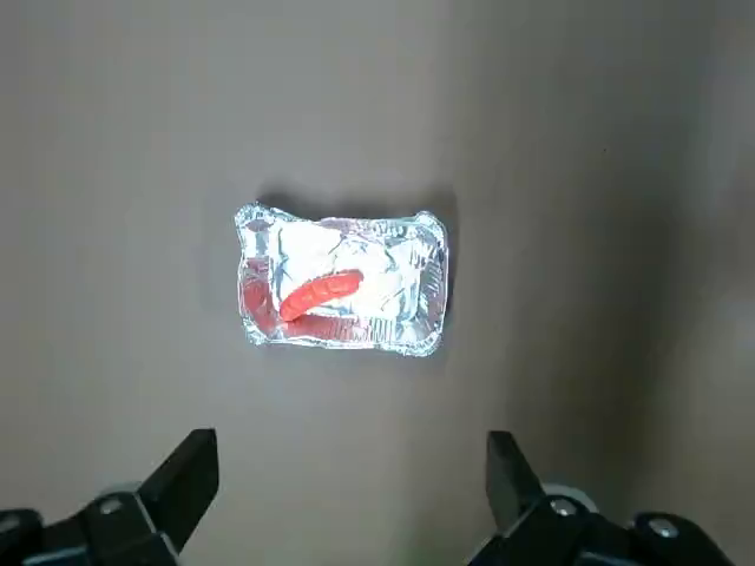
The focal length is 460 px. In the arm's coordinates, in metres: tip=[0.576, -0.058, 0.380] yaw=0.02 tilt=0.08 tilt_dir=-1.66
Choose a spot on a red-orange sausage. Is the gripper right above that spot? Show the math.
Red-orange sausage: at (336, 285)
Where the gripper would land: (380, 268)
Gap right in the image ≈ -0.048 m
Gap up in the image ≈ -0.019 m
Image right, in the arm's axes = (cos(yaw), sin(yaw)) = (cos(0.02), sin(0.02)) = (1.000, 0.020)
Image up, in the arm's axes = (-sin(yaw), cos(yaw)) = (-0.020, 1.000)
Move = gap right × image right + gap up × image up = -0.048 × (1.000, 0.020) + (-0.019) × (-0.020, 1.000) = (-0.048, -0.020) m
Goal = tip + move = (0.576, -0.058) + (-0.048, -0.020) = (0.528, -0.078) m
Distance to move = √((-0.048)² + (-0.020)²) = 0.052 m
Lined up (within 0.02 m)? 0.052 ≥ 0.02, so no
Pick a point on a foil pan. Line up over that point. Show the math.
Foil pan: at (394, 313)
Where the gripper would land: (380, 268)
Gap right in the image ≈ 0.016 m
Gap up in the image ≈ -0.051 m
Image right, in the arm's axes = (cos(yaw), sin(yaw)) = (cos(0.02), sin(0.02)) = (1.000, 0.020)
Image up, in the arm's axes = (-sin(yaw), cos(yaw)) = (-0.020, 1.000)
Move = gap right × image right + gap up × image up = 0.016 × (1.000, 0.020) + (-0.051) × (-0.020, 1.000) = (0.017, -0.051) m
Goal = tip + move = (0.576, -0.058) + (0.017, -0.051) = (0.593, -0.109) m
Distance to move = √(0.017² + (-0.051)²) = 0.054 m
Lined up to begin with (within 0.02 m)? 0.054 ≥ 0.02, so no
